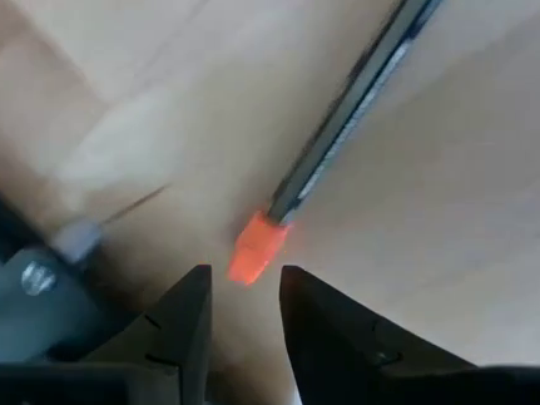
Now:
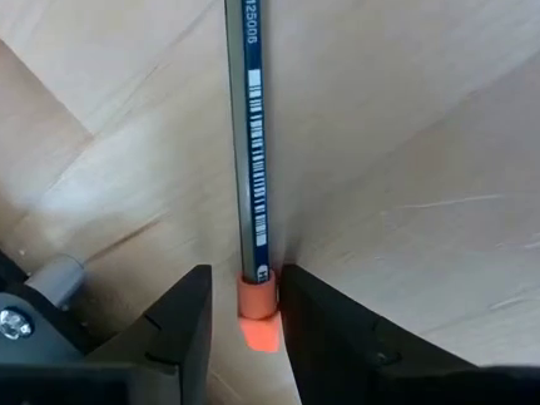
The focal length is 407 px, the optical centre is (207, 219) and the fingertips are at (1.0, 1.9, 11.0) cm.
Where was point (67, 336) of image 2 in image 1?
[84, 291]
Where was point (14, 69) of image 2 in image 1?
[39, 42]
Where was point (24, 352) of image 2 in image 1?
[44, 308]
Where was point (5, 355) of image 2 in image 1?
[27, 310]
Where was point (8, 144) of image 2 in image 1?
[30, 114]
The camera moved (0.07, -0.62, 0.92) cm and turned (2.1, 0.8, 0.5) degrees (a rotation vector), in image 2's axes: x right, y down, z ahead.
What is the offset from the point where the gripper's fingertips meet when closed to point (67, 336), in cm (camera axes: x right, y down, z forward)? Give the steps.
Same point in image 1: (84, 291)
Lens distortion: small
With the camera's turn undone = (84, 291) rotated by (-2.1, -0.8, -0.5) degrees = (78, 308)
Disparity in y = 308 − 336 = -28 px
Pixels from centre = 308 − 219 = 89 px
Depth = (focal length × move down − pixels from centre × move ahead) / disparity = (407 × (-0.62) − 89 × 0.92) / (-28) = (-252.34 − 81.88) / (-28) = -334.22 / (-28) = 11.9 cm
Right of the camera = (x − centre x) × depth / focal length = (67 − 207) × 11.9 / 407 = -4.1 cm
Down from the camera = (y − centre y) × depth / focal length = (336 − 219) × 11.9 / 407 = 3.4 cm
From the fingertips = (right, down, depth) − fingertips = (-4.1, 3.4, 11.9) − (1.0, 1.9, 11.0) = (-5.1, 1.5, 0.9) cm
Between the fingers? no
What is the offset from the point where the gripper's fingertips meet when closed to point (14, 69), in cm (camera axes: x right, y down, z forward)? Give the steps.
Same point in image 1: (39, 42)
Lens distortion: small
With the camera's turn undone = (39, 42) rotated by (-2.1, -0.8, -0.5) degrees = (33, 60)
Disparity in x = 33 − 14 = 19 px
Pixels from centre = 33 − 207 = -174 px
Depth = (focal length × move right − pixels from centre × move ahead) / disparity = (407 × 0.07 − (-174) × 0.92) / 19 = (28.49 − (-160.08)) / 19 = 188.57 / 19 = 9.9 cm
Right of the camera = (x − centre x) × depth / focal length = (14 − 207) × 9.9 / 407 = -4.7 cm
Down from the camera = (y − centre y) × depth / focal length = (69 − 219) × 9.9 / 407 = -3.6 cm
From the fingertips = (right, down, depth) − fingertips = (-4.7, -3.6, 9.9) − (1.0, 1.9, 11.0) = (-5.7, -5.5, -1.1) cm
Between the fingers? no
